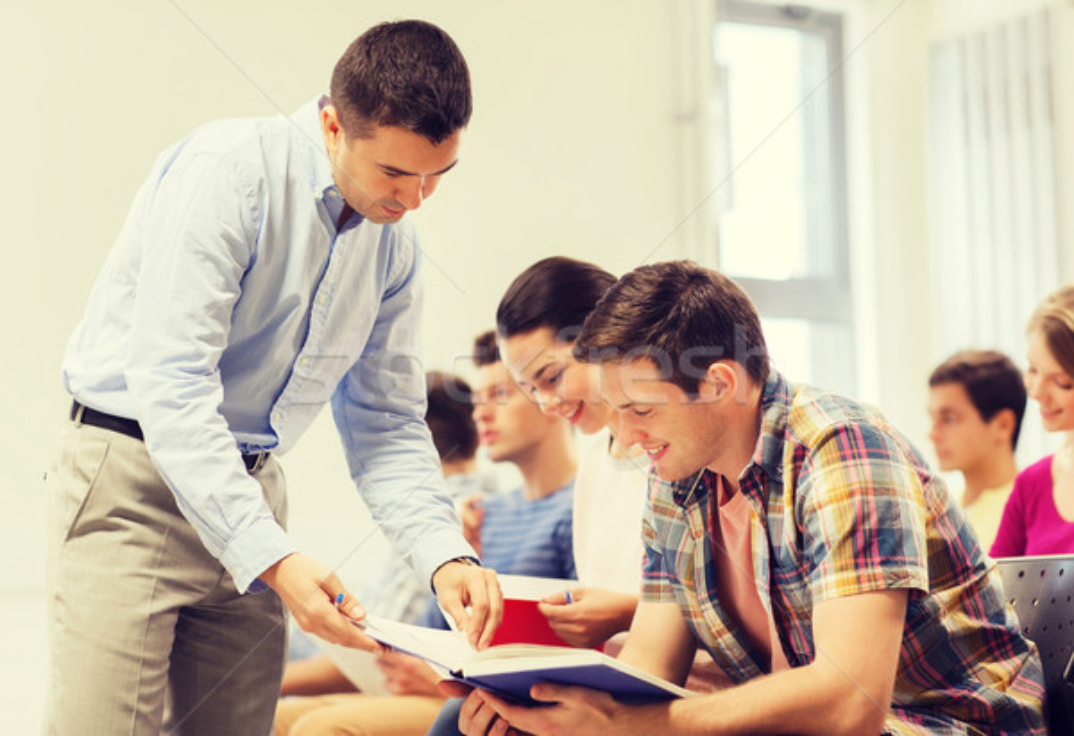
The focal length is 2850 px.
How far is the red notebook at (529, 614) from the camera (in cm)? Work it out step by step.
Edge pixels: (491, 645), (575, 645)
Physical span ≈ 10.1 cm
Apparent span = 575 - 491 = 84 px
Depth = focal length · physical span / apparent span = 2850 · 10.1 / 84 = 342.7 cm
